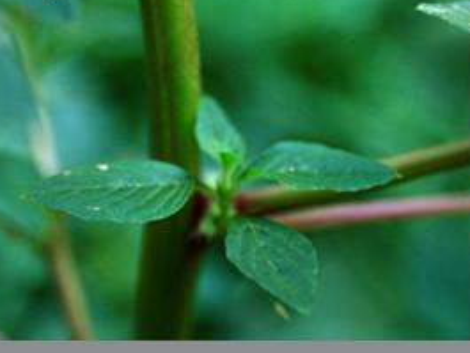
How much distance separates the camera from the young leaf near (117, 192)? 42.2 centimetres
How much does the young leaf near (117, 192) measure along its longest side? 3.2 centimetres
